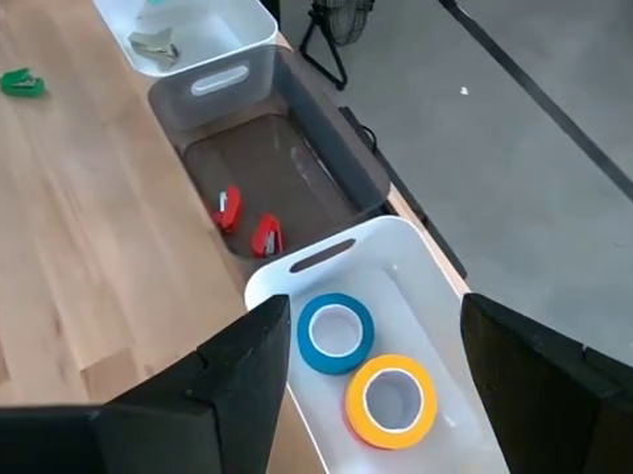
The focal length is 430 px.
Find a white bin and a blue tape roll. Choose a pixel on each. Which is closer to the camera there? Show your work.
White bin: pixel (384, 271), depth ≈ 38.1 cm
Blue tape roll: pixel (335, 364), depth ≈ 32.5 cm
Depths: 32.5 < 38.1
Answer: blue tape roll
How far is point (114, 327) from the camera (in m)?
0.344
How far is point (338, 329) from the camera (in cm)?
34.6
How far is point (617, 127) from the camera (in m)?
1.775
